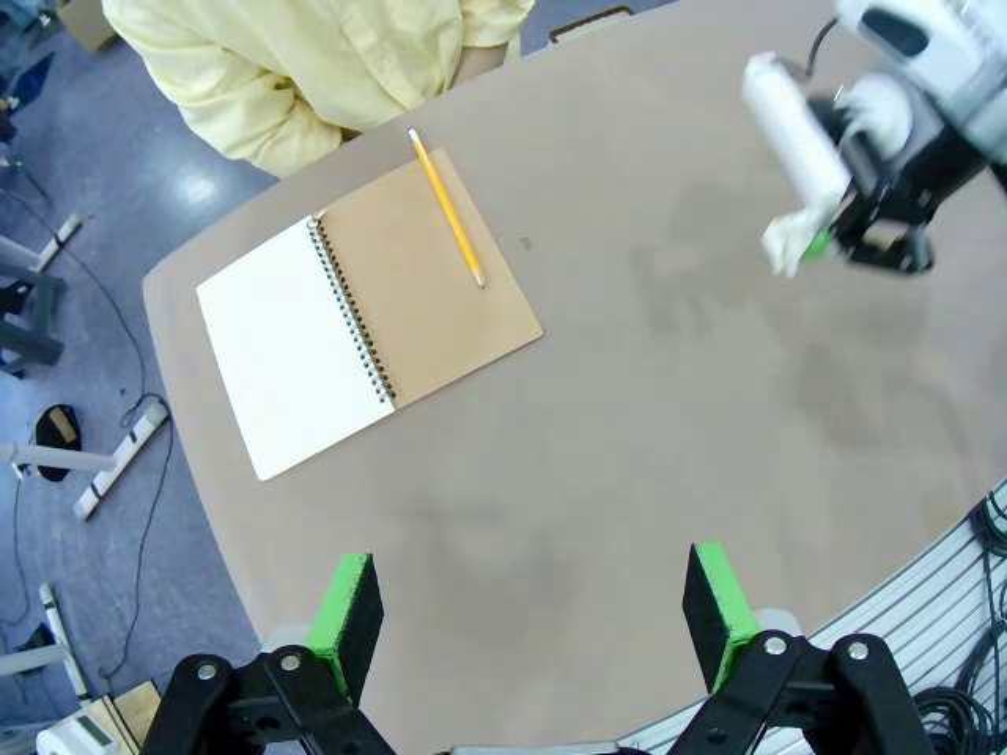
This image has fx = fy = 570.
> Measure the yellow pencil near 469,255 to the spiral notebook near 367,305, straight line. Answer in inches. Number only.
3.9
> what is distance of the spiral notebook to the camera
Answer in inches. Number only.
19.1
